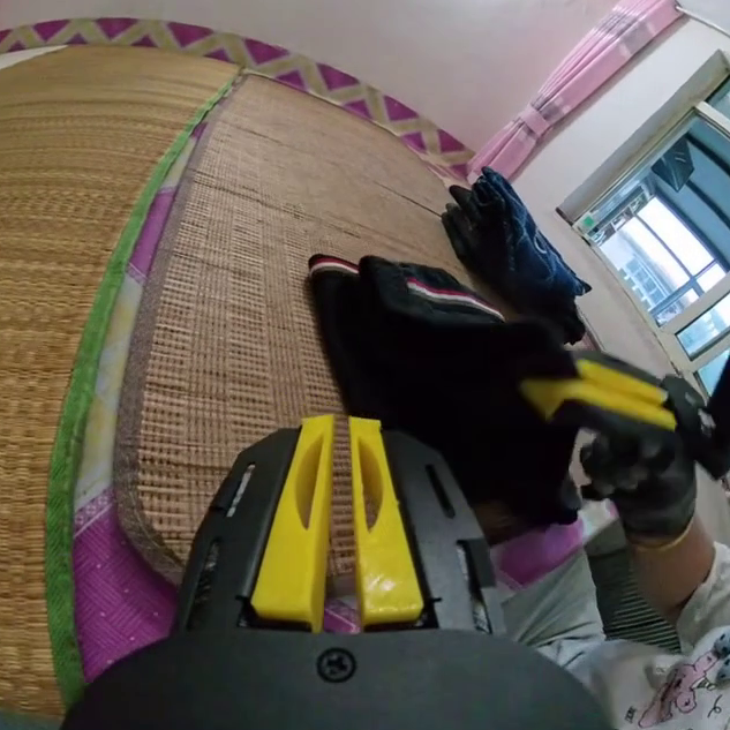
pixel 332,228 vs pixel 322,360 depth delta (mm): 178
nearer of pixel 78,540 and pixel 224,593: pixel 224,593
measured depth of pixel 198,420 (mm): 217
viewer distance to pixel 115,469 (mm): 160
